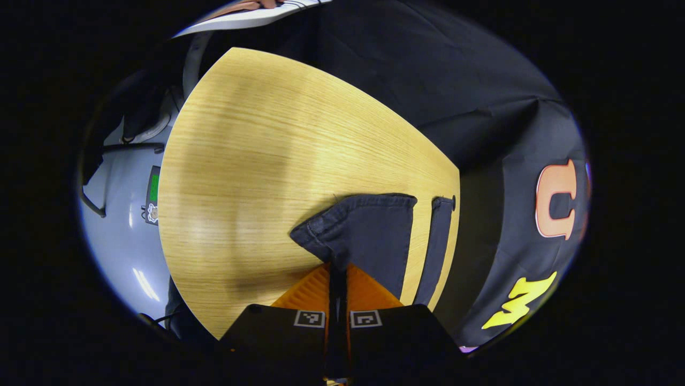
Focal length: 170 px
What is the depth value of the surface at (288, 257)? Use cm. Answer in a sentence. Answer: It's 12.2 cm away.
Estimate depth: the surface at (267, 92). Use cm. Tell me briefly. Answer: Approximately 10.5 cm.
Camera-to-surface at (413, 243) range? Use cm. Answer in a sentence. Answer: The surface at (413, 243) sits about 26.0 cm away.
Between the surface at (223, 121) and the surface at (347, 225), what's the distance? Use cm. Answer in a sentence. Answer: The distance is about 14.3 cm.
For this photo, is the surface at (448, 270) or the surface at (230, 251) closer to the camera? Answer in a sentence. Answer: That would be the surface at (230, 251).
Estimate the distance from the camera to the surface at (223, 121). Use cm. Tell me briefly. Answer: Roughly 8.7 cm.
